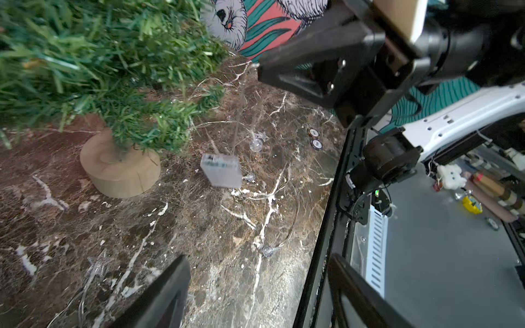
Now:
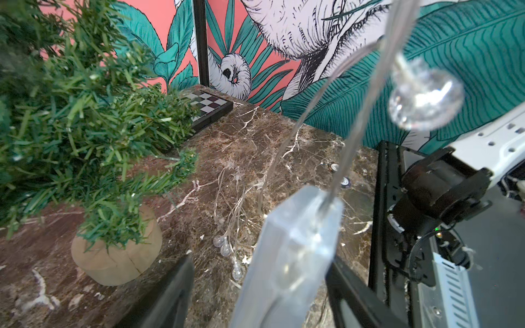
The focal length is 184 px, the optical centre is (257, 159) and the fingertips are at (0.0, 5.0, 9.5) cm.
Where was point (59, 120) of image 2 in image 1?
[112, 32]
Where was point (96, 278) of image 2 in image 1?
[101, 190]
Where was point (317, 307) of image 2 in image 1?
[285, 230]
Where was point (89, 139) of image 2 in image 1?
[149, 55]
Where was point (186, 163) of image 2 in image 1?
[215, 96]
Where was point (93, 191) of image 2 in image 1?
[120, 107]
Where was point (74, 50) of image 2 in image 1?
out of view
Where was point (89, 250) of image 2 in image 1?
[100, 163]
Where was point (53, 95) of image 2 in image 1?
[112, 6]
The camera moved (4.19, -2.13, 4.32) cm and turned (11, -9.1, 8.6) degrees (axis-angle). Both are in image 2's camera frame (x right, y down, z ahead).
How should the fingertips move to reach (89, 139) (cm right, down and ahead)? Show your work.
In image 1: (149, 55)
Lens distortion: small
Without the rotation = (149, 55) rotated by (-11, 9.1, -8.6) degrees = (182, 116)
Disparity in x = 182 - 89 = 93 px
Pixels from centre = 182 - 257 = -75 px
Depth = (focal length * move right - pixels from centre * move ahead) / disparity = (184 * 4.19 - (-75) * 4.32) / 93 = (770.96 - (-324)) / 93 = 1094.96 / 93 = 11.8 cm
Right of the camera = (x - centre x) * depth / focal length = (89 - 257) * 11.8 / 184 = -10.8 cm
Down from the camera = (y - centre y) * depth / focal length = (139 - 159) * 11.8 / 184 = -1.3 cm
Offset = (right, down, depth) - fingertips = (-10.8, -1.3, 11.8) - (0.0, 5.0, 9.5) = (-10.8, -6.3, 2.3) cm
If I closed now, would that point be between the fingertips? no
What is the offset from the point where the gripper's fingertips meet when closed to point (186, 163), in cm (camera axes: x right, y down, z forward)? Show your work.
In image 1: (215, 96)
Lens distortion: small
Without the rotation = (215, 96) rotated by (-11, 9.1, -8.6) degrees = (240, 139)
Disparity in x = 240 - 186 = 54 px
Pixels from centre = 240 - 257 = -17 px
Depth = (focal length * move right - pixels from centre * move ahead) / disparity = (184 * 4.19 - (-17) * 4.32) / 54 = (770.96 - (-73.44)) / 54 = 844.4 / 54 = 15.6 cm
Right of the camera = (x - centre x) * depth / focal length = (186 - 257) * 15.6 / 184 = -6.0 cm
Down from the camera = (y - centre y) * depth / focal length = (163 - 159) * 15.6 / 184 = 0.3 cm
Offset = (right, down, depth) - fingertips = (-6.0, 0.3, 15.6) - (0.0, 5.0, 9.5) = (-6.0, -4.7, 6.1) cm
If I closed now, would that point be between the fingertips? no
